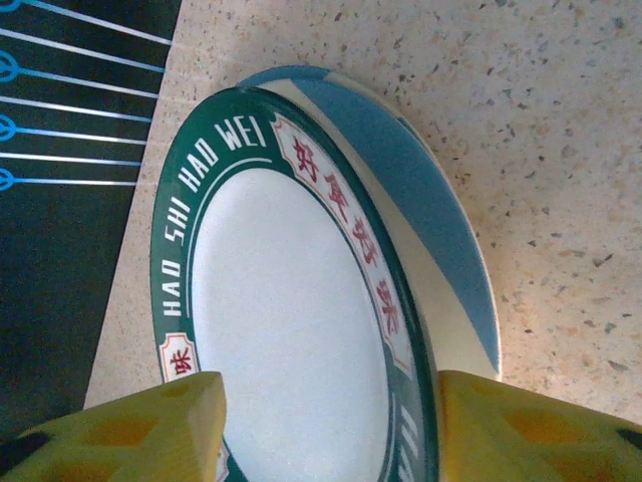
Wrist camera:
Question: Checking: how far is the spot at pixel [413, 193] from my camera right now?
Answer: 4.8 in

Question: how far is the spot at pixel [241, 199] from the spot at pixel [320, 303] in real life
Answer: 2.4 in

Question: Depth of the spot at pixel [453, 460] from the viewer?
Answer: 3.2 in

